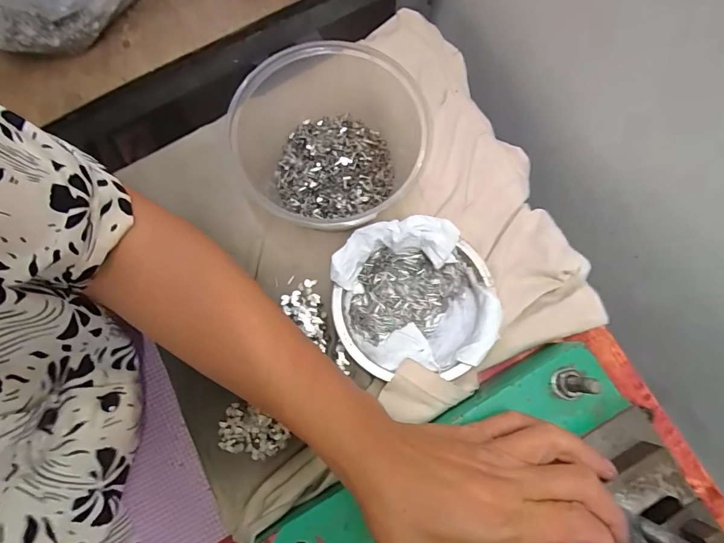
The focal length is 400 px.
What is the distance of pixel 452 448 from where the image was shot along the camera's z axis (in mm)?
225

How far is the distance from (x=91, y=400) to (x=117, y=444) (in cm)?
3.5

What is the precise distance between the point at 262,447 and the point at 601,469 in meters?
0.224

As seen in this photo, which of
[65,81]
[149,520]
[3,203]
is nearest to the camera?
[3,203]

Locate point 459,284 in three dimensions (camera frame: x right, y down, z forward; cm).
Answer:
(8.1, 1.1, 33.5)

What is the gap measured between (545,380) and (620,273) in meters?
0.191

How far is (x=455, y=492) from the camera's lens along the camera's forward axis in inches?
7.92

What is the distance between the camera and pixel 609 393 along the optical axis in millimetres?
269

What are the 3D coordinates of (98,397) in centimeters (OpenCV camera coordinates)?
(-17.1, 8.2, 26.2)

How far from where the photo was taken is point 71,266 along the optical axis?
0.214 m

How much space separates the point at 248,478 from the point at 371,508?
0.422ft

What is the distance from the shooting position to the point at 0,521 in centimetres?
21.7

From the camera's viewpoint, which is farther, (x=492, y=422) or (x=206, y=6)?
(x=206, y=6)

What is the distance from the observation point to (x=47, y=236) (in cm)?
20.1

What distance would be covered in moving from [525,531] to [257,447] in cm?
19.3

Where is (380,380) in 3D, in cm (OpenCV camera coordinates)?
(1.4, 8.0, 29.7)

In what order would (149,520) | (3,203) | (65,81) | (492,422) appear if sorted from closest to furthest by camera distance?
(3,203)
(492,422)
(149,520)
(65,81)

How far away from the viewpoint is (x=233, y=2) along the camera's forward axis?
0.352 meters

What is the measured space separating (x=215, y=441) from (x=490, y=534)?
20.8 cm

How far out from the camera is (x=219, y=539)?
29.6 cm

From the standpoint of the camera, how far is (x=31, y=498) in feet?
0.753

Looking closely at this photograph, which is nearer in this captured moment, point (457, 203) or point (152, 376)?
point (152, 376)

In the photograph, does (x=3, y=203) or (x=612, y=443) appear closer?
(x=3, y=203)
